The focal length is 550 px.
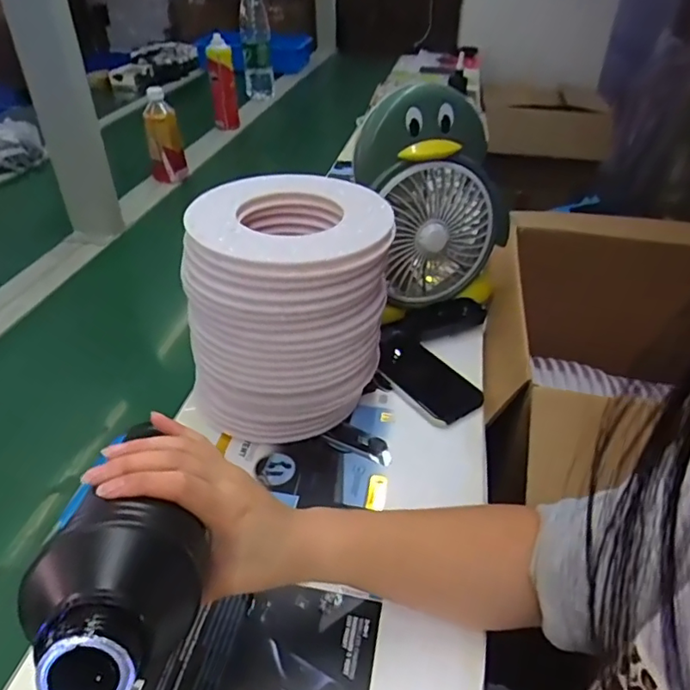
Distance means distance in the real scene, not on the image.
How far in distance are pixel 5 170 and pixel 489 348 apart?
3.705ft

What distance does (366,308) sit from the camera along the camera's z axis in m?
0.53

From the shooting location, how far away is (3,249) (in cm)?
108.2

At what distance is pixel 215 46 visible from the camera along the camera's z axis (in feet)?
4.51

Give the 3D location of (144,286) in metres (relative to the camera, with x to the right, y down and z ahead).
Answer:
(-0.329, -0.097, 0.905)

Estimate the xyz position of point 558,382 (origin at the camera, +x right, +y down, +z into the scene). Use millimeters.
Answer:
(382, 67, 984)

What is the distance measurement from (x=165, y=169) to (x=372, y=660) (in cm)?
106.0

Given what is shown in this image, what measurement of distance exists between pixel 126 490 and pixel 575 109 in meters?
2.31

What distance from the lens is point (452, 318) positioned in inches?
30.05

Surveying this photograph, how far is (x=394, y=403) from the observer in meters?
0.64

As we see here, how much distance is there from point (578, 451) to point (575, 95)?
1.92m

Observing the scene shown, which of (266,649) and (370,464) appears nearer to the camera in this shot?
(266,649)

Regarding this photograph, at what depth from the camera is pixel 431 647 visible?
422mm

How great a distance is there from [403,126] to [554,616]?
20.79 inches

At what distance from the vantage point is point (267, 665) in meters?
0.41

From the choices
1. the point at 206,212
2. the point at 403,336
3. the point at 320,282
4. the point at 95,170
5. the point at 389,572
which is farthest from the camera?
the point at 95,170

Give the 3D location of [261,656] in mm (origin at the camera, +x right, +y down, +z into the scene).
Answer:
(-64, 237, 420)

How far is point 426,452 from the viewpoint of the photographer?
0.57 m

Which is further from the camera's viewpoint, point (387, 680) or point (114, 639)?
point (387, 680)

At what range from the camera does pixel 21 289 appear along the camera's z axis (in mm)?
842

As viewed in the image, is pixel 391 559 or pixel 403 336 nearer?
pixel 391 559

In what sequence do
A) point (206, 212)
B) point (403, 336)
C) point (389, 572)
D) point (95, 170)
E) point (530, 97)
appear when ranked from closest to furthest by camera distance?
point (389, 572) < point (206, 212) < point (403, 336) < point (95, 170) < point (530, 97)

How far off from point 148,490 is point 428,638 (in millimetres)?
258
